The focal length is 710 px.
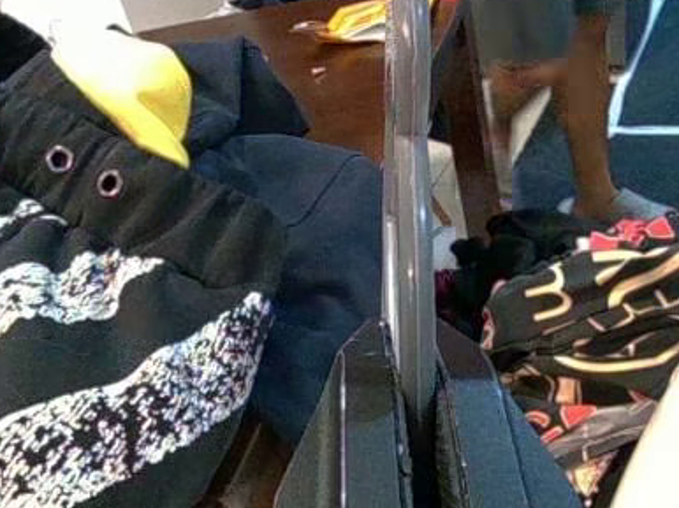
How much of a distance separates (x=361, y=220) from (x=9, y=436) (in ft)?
0.736

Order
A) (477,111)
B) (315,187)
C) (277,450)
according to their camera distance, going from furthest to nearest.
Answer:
(477,111) > (315,187) > (277,450)

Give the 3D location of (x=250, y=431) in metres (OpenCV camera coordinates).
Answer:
(-0.038, 0.074, 0.303)

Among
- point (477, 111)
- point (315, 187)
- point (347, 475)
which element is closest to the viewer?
point (347, 475)

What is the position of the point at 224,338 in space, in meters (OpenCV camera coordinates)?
(-0.047, 0.034, 0.293)

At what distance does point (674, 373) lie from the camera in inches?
17.02

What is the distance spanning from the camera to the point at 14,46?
0.461 m

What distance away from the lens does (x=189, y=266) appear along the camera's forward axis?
314 mm

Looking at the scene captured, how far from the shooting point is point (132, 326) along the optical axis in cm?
28.2

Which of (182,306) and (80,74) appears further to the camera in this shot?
(80,74)

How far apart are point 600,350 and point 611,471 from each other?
2.91 inches

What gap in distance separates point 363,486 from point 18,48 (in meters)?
0.467

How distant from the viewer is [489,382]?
0.279 ft

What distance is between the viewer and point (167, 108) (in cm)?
39.3

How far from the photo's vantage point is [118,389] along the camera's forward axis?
0.835 ft

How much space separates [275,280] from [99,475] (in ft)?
0.403

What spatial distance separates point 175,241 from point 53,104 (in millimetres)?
118

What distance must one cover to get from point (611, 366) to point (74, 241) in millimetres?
321

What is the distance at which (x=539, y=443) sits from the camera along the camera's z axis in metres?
0.080

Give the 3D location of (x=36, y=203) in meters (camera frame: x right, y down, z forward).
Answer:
(-0.146, -0.024, 0.348)

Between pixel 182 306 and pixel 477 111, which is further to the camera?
pixel 477 111

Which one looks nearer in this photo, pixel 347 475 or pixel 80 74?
pixel 347 475

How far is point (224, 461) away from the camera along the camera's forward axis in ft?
0.966
